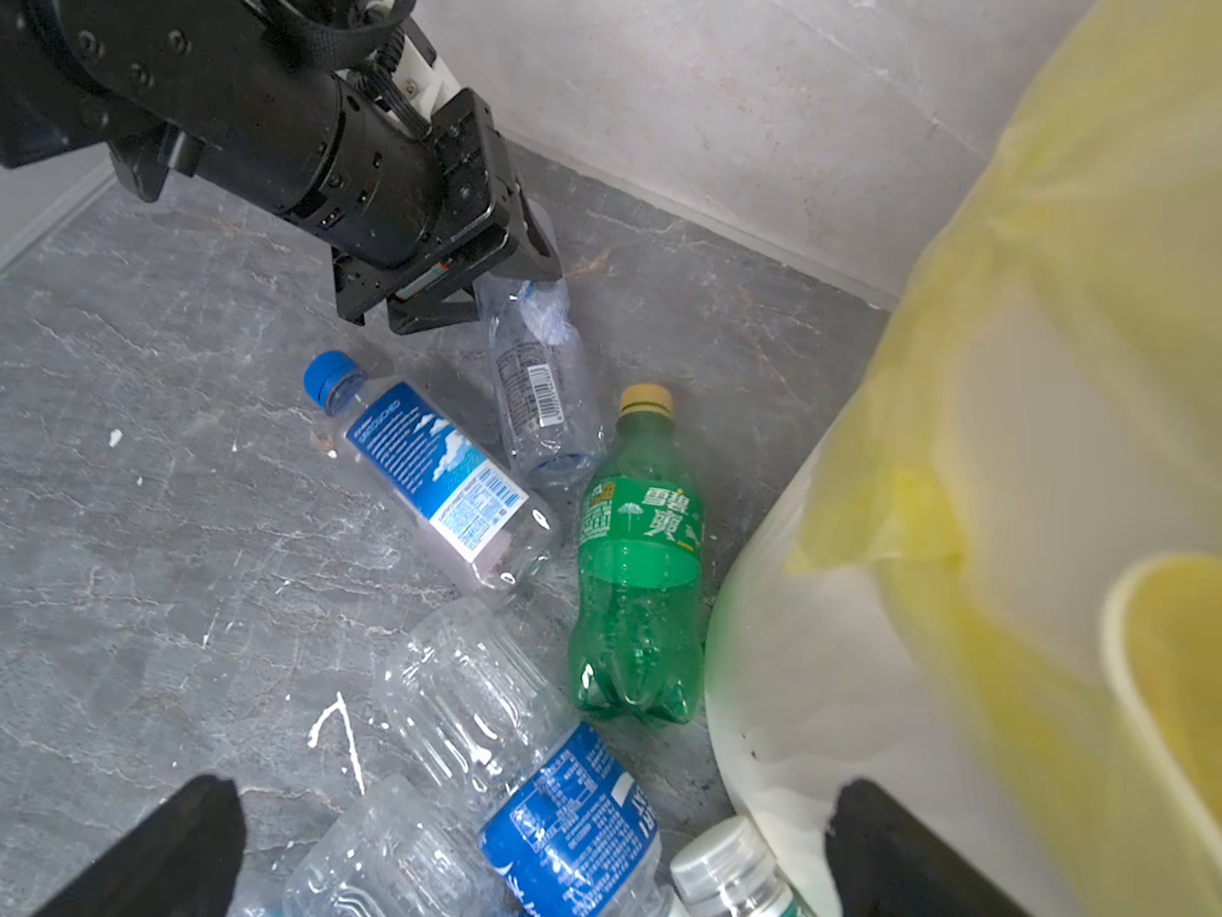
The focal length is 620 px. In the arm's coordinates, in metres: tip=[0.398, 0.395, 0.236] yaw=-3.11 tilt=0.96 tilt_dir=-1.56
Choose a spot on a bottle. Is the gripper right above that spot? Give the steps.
Bottle: pixel (546, 408)
Going straight down, the gripper lands at: (516, 807)
Gap right in the image ~ 0.013 m
Gap up in the image ~ 0.168 m
Image right, in the arm's axes = (cos(yaw), sin(yaw)) = (cos(-3.11), sin(-3.11)) = (-1.000, -0.032)
Image up, in the arm's axes = (-sin(yaw), cos(yaw)) = (0.032, -1.000)
Move = gap right * image right + gap up * image up = 0.013 * (-1.000, -0.032) + 0.168 * (0.032, -1.000) = (-0.008, -0.168) m
Goal = tip + move = (0.398, 0.395) + (-0.008, -0.168) = (0.390, 0.227) m
Distance to move = sqrt((-0.008)**2 + (-0.168)**2) = 0.168 m
Lined up (within 0.02 m)? 0.168 >= 0.02, so no
